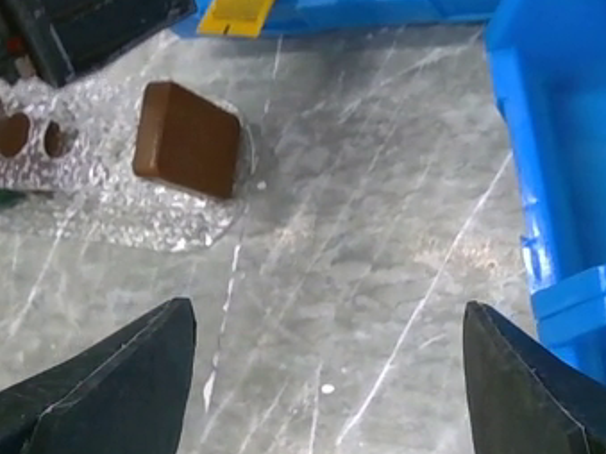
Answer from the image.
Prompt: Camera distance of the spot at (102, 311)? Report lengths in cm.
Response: 52.5 cm

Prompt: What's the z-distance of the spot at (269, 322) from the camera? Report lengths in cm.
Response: 45.5 cm

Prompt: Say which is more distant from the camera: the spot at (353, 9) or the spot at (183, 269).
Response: the spot at (183, 269)

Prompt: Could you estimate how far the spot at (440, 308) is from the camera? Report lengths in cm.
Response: 40.1 cm

